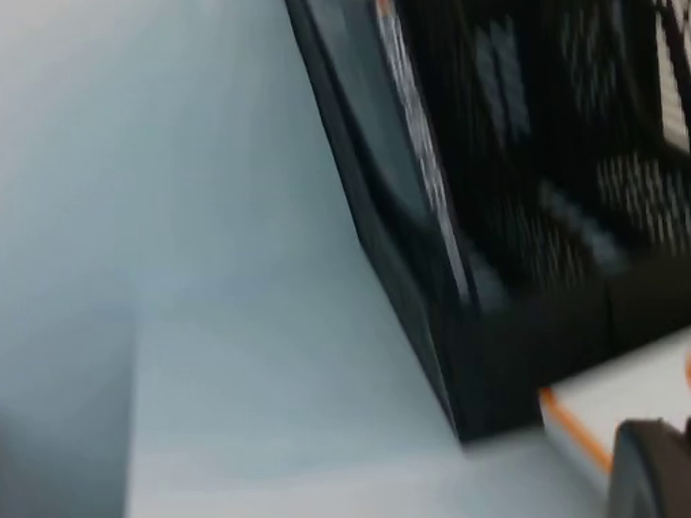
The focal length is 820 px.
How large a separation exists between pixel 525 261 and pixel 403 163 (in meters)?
0.15

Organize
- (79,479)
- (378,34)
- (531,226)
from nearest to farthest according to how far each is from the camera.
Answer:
(378,34) < (531,226) < (79,479)

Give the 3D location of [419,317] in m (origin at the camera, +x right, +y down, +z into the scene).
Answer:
(0.038, 0.030, 0.414)

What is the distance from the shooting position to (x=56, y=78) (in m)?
0.55

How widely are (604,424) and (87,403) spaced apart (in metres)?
0.45

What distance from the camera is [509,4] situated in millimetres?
562

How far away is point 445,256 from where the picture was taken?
40.1cm

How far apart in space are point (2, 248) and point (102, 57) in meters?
0.16

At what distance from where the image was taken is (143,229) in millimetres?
606

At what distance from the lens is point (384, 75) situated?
1.254 feet

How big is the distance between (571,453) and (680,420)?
0.05 metres

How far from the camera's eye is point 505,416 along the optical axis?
0.41 metres

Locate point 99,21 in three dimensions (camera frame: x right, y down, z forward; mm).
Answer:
(-159, -155, 539)

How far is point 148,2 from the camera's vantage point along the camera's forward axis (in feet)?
1.77

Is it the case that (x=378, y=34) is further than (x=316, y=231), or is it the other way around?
(x=316, y=231)

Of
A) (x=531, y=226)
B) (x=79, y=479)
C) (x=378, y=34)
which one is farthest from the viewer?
(x=79, y=479)

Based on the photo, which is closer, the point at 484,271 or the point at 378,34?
the point at 378,34

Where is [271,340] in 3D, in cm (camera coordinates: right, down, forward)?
(-5.1, 5.6, 55.9)

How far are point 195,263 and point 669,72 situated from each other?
36.6 centimetres

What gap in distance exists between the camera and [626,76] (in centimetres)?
53.4

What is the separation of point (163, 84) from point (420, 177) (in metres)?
0.25

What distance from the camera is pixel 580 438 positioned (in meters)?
0.35

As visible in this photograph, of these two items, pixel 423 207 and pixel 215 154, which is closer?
pixel 423 207
